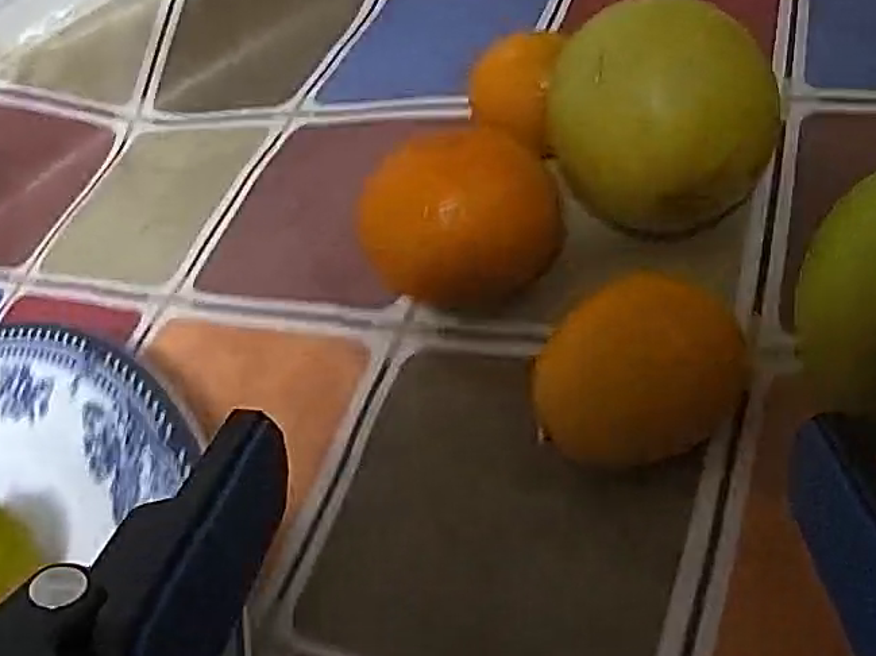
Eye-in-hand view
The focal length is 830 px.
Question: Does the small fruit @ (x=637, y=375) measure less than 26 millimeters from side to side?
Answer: Nope

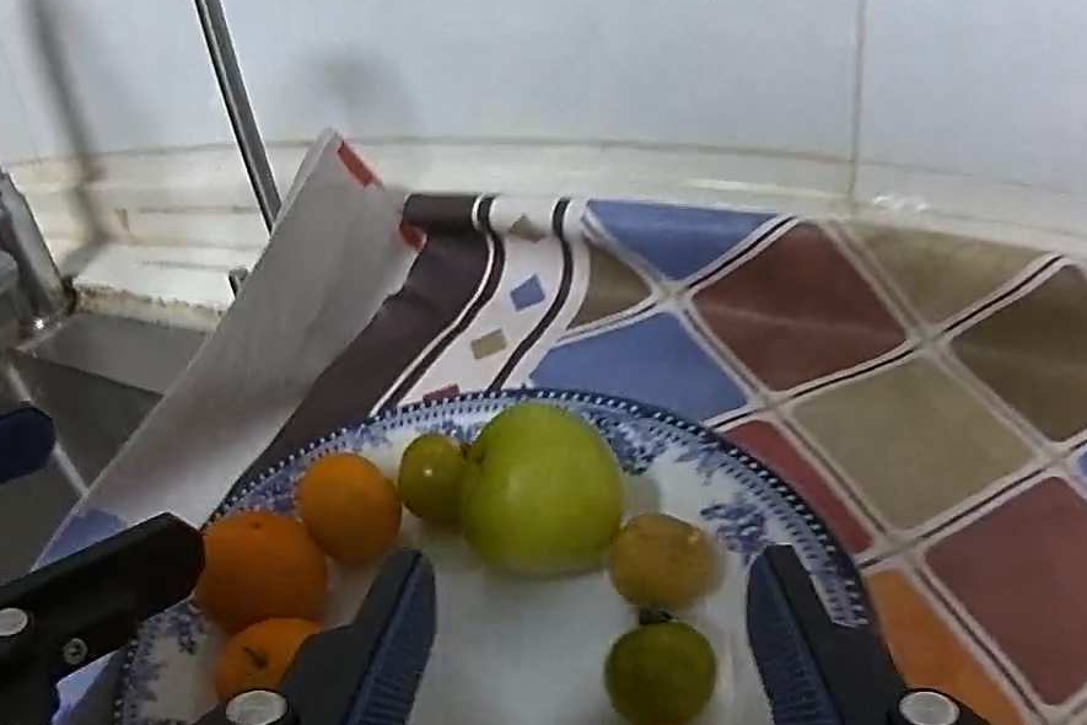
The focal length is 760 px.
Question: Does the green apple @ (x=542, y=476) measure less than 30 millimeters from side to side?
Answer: Nope

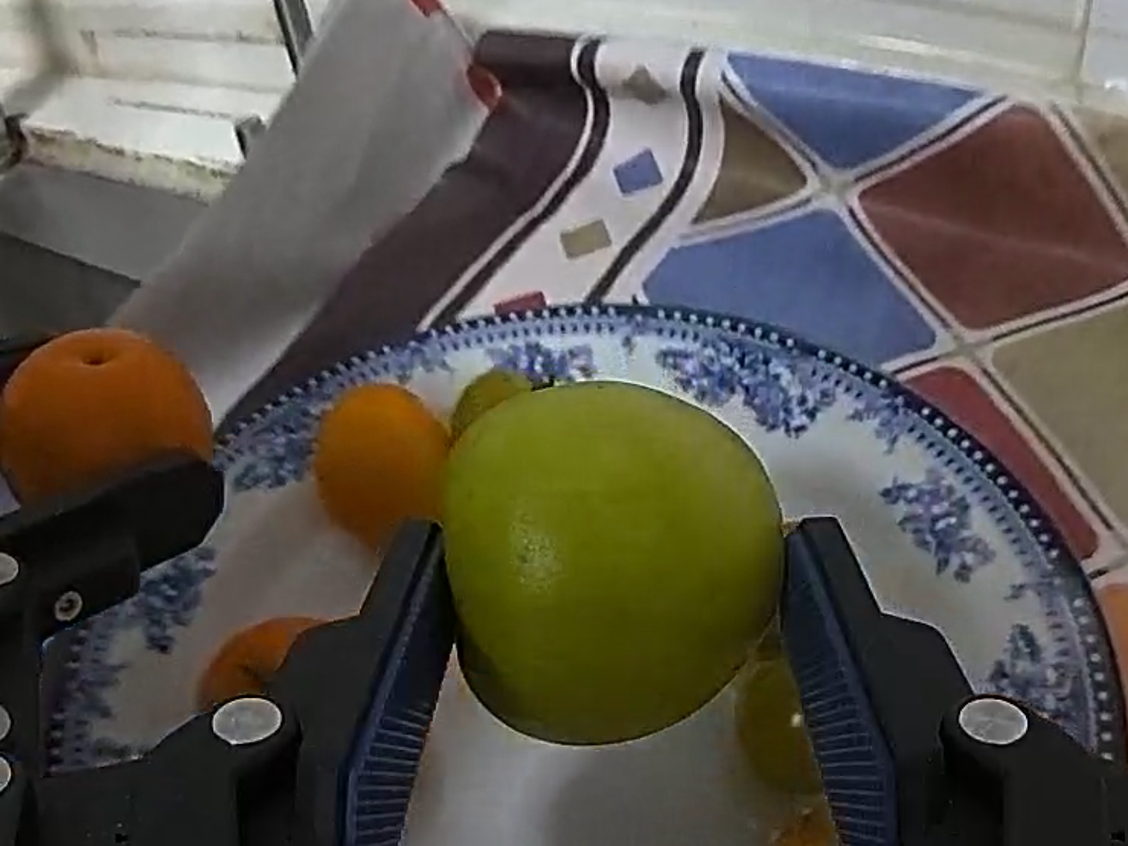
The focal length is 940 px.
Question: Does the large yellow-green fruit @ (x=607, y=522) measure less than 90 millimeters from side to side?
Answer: Yep

